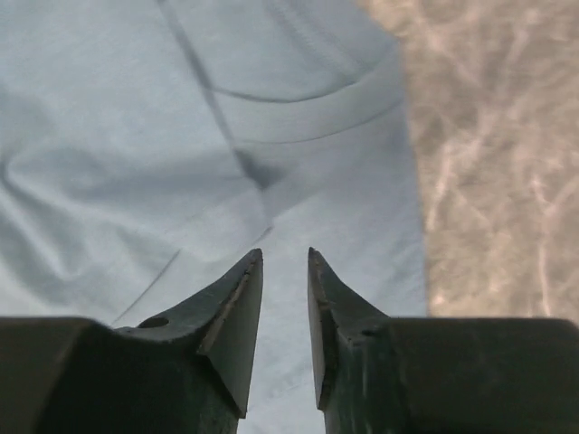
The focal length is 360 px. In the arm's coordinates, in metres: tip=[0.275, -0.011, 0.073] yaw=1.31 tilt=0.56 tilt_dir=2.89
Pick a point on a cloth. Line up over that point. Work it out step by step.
Cloth: at (182, 135)
Where the gripper would land: (289, 212)
Offset right in the picture ≈ -0.060 m
Offset up in the picture ≈ 0.045 m
Picture right, in the arm's axes = (cos(yaw), sin(yaw)) = (cos(1.31), sin(1.31)) = (0.258, 0.966)
Picture up, in the arm's axes = (-sin(yaw), cos(yaw)) = (-0.966, 0.258)
Move = offset right × picture right + offset up × picture up = -0.060 × (0.258, 0.966) + 0.045 × (-0.966, 0.258) = (-0.059, -0.046) m
Goal = tip + move = (0.275, -0.011) + (-0.059, -0.046) = (0.216, -0.057) m
Distance to move = √((-0.059)² + (-0.046)²) = 0.075 m
Lined up before the move (within 0.02 m)? 0.075 ≥ 0.02, so no
